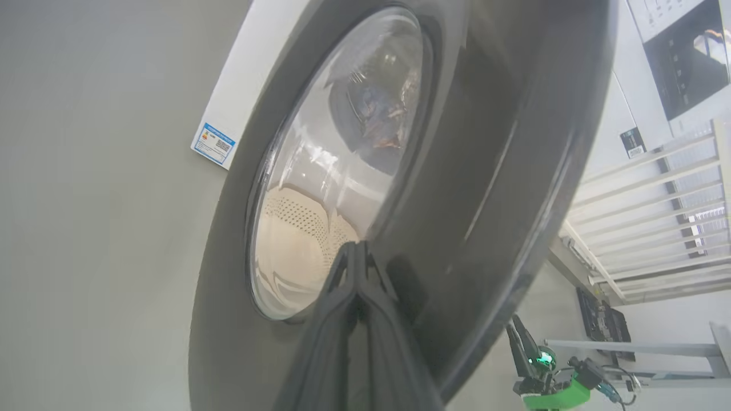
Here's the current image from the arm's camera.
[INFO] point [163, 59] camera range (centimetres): 65
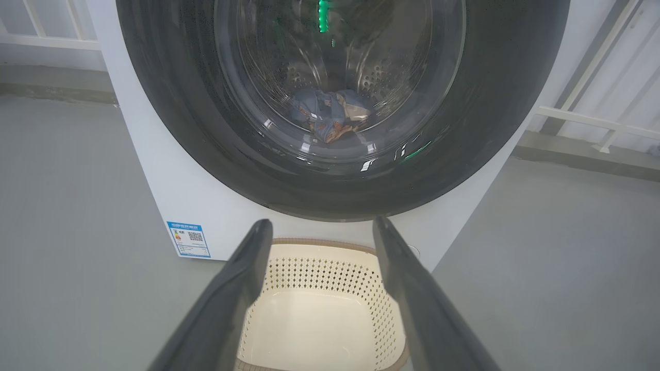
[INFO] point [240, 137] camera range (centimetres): 34
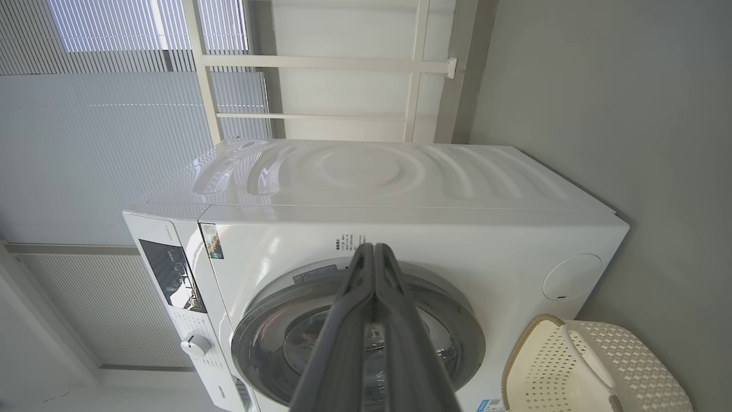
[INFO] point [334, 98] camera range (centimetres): 111
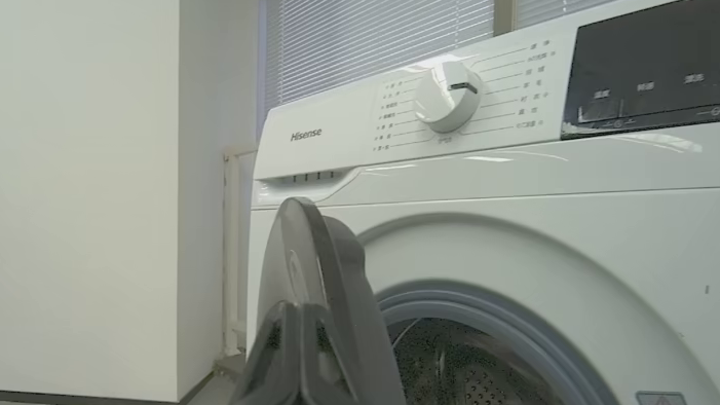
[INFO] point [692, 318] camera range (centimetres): 32
